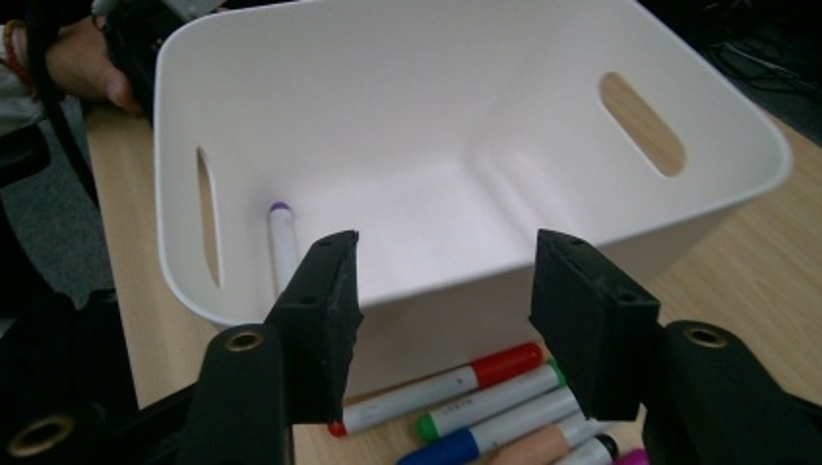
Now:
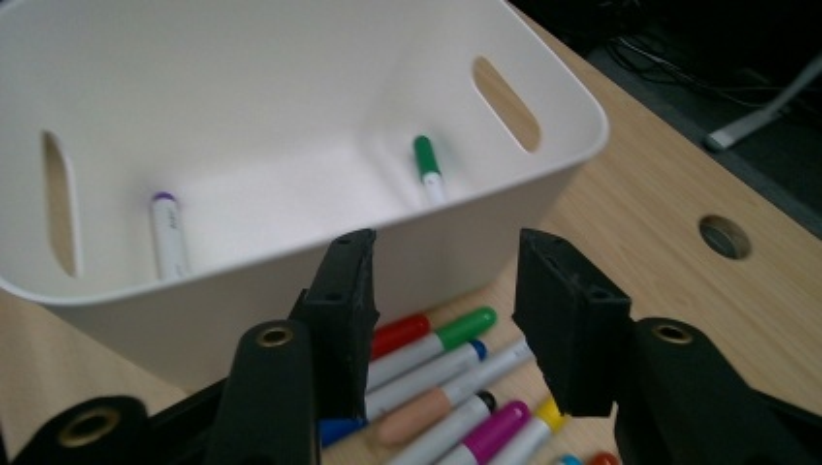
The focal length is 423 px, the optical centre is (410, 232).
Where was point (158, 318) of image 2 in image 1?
hidden
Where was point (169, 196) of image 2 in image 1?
[286, 206]
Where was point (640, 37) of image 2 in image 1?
[750, 41]
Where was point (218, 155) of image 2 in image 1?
[331, 168]
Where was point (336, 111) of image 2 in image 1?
[448, 126]
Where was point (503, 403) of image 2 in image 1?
[625, 451]
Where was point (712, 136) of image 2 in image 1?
out of view
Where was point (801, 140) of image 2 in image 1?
out of view
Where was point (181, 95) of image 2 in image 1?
[307, 111]
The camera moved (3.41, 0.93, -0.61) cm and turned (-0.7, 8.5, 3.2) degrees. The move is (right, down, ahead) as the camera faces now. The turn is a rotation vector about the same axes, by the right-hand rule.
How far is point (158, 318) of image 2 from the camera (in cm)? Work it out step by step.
Match in image 1: hidden, so can't triangulate
Depth by eye ≈ 14.6 cm
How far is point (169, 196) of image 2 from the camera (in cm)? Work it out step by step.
Match in image 1: (286, 206)
Lens distortion: small
Corrected for the turn = (286, 206) rotated by (0.7, -8.5, -3.2) degrees = (213, 208)
Shift in x = 213 − 169 = 44 px
Pixels from centre = 213 − 410 = -197 px
Depth = (focal length × move right − pixels from centre × move ahead) ÷ shift = (423 × 3.41 − (-197) × (-0.61)) ÷ 44 = (1442.43 − 120.17) ÷ 44 = 1322.26 ÷ 44 = 30.1 cm
